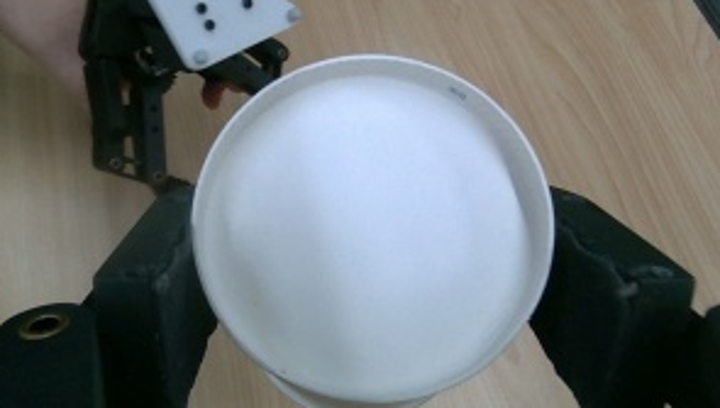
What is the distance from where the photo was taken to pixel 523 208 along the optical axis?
81mm

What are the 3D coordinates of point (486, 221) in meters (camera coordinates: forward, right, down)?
(0.081, 0.019, 0.003)

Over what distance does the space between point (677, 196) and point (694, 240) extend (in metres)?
0.03

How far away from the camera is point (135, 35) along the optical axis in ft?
0.78

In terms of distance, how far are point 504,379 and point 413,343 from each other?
11.39 inches

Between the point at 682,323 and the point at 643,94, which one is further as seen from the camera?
the point at 643,94

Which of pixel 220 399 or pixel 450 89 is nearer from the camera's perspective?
pixel 450 89

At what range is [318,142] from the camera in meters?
0.08

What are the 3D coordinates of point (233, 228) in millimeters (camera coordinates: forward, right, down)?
(79, -19, 4)

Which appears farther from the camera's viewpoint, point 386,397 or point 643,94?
point 643,94

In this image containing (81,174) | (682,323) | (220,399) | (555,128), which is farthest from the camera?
(555,128)

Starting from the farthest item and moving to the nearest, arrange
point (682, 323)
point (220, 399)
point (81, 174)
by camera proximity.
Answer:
point (81, 174) → point (220, 399) → point (682, 323)

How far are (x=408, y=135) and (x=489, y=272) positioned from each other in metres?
0.02

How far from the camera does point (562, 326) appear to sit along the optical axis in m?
0.09

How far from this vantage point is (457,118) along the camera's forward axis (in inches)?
3.30

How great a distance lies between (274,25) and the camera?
0.741 feet

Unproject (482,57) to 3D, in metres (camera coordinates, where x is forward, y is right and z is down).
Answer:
(0.419, 0.094, -0.115)

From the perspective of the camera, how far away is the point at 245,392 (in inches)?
12.84

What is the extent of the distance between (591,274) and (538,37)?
393 mm

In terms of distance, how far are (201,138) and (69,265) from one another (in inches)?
4.95

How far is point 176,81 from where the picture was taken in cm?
39.7

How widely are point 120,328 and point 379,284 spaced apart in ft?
0.12

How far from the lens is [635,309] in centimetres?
7.1
